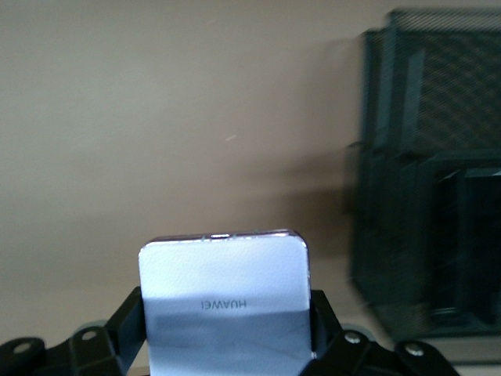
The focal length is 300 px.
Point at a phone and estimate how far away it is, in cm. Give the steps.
Pixel: (227, 295)
Edge pixels: (145, 311), (309, 301)
Size in the image = √((309 − 145)² + (311 − 301)²) = 164 px
Actual size ≈ 7.1 cm
Distance from the camera = focal length × actual size ÷ size in the image = 300 × 7.1 ÷ 164 = 13.0 cm
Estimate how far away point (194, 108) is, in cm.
37.2
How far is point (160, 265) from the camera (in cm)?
13.0
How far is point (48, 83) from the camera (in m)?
0.36
